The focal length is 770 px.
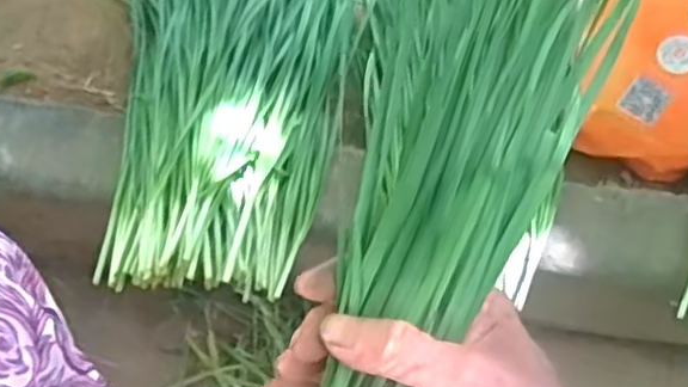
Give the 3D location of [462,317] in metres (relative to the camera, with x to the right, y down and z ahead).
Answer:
(0.046, 0.048, 0.304)

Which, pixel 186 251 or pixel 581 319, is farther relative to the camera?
pixel 581 319

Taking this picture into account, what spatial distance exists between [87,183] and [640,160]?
1.623 feet

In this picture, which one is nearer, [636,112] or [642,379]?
[636,112]

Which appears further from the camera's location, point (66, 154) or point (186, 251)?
point (66, 154)

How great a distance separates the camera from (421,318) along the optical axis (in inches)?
12.32

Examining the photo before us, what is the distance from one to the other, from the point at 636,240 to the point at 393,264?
1.391 ft

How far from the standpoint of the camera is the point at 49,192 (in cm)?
68.4

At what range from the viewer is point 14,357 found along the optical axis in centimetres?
36.2

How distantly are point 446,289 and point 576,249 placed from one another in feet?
1.308

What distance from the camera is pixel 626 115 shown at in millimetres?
662

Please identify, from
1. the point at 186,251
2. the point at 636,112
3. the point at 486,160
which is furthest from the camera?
the point at 636,112

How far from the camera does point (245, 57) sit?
0.681m

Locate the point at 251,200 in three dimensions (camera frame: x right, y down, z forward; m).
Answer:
(-0.076, 0.005, 0.632)

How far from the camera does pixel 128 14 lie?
783mm

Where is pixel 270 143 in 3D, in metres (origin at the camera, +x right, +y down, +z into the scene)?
(-0.063, -0.042, 0.657)

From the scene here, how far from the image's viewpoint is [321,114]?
2.350 feet

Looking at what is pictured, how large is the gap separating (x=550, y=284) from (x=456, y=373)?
1.428 ft

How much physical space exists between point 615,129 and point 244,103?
1.053 ft

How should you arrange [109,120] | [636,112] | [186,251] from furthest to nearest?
[109,120] > [636,112] > [186,251]

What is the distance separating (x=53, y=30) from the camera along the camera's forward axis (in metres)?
0.781

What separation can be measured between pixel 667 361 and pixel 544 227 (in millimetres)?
235

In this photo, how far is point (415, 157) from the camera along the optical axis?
1.026 ft
